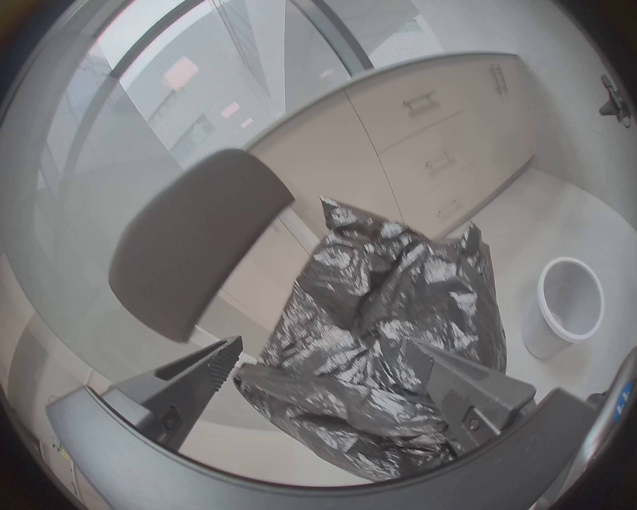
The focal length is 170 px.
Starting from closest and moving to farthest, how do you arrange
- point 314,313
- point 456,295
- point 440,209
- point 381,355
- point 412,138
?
point 456,295, point 381,355, point 314,313, point 412,138, point 440,209

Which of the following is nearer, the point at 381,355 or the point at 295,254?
the point at 381,355

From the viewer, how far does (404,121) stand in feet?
1.390

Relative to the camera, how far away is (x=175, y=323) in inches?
8.10

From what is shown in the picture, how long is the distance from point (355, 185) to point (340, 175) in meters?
0.061

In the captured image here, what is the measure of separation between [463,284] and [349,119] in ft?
1.636

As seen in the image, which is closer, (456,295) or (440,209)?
(456,295)

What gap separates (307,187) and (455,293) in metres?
0.465

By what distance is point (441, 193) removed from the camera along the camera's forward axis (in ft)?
1.946

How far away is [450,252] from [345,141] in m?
0.437

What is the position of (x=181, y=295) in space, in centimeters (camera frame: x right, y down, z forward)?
(-21.4, 6.1, 22.1)

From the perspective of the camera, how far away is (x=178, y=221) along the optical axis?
23.1 centimetres

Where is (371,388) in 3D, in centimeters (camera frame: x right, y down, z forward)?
(6.9, 17.3, 18.6)

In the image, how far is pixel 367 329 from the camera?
0.800 feet

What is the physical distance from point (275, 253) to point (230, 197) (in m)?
0.317

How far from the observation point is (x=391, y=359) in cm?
19.9

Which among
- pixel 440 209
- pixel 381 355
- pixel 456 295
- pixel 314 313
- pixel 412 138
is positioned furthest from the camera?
pixel 440 209

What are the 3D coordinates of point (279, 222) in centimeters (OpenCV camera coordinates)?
(-12.5, -10.7, 53.8)

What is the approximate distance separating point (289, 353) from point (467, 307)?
0.866 ft

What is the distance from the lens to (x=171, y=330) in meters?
0.200

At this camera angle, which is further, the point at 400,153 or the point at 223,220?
the point at 400,153

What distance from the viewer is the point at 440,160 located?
51.4cm

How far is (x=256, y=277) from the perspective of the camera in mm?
631
